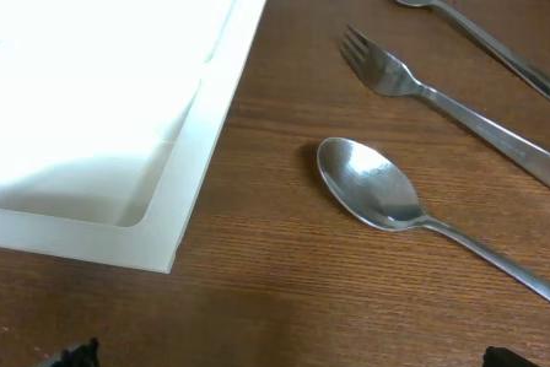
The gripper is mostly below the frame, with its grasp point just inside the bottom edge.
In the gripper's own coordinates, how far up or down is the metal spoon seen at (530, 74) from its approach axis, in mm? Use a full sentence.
The gripper's vertical error to the metal spoon seen at (530, 74), expressed in its own frame, is 49 millimetres up.
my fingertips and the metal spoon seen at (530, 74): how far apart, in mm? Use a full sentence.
From the fingertips, the distance to the metal spoon seen at (530, 74) comes to 280 millimetres.
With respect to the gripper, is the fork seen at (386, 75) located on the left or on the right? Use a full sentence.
The side of the gripper that the fork seen at (386, 75) is on is the right.
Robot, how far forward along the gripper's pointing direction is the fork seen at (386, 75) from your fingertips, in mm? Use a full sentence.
Depth-wise, along the approach, the fork seen at (386, 75) lies in front of the fingers by 211 millimetres.
